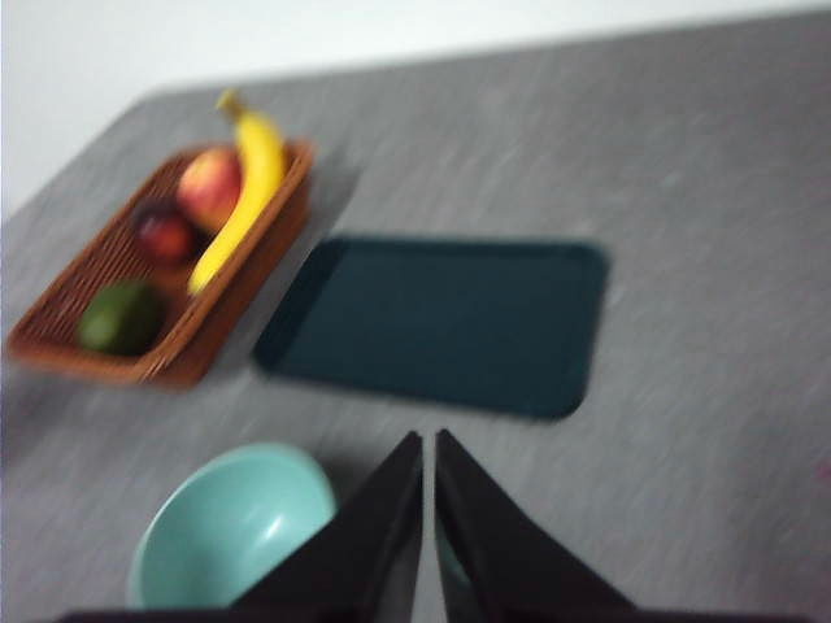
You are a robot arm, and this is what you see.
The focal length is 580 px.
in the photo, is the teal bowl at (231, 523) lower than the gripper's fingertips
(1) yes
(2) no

(1)

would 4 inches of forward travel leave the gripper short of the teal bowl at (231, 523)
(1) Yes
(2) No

(1)

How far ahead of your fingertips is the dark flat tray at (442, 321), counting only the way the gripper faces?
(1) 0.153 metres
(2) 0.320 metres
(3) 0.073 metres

(2)

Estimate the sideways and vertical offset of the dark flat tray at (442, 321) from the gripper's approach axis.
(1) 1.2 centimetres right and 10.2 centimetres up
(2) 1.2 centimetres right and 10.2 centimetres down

(2)

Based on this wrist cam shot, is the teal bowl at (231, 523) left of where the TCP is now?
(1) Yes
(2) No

(1)

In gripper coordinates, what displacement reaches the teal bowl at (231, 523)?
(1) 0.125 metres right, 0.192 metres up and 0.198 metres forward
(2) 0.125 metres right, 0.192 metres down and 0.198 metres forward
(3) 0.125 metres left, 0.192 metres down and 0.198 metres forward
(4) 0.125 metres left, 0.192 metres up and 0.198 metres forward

(3)

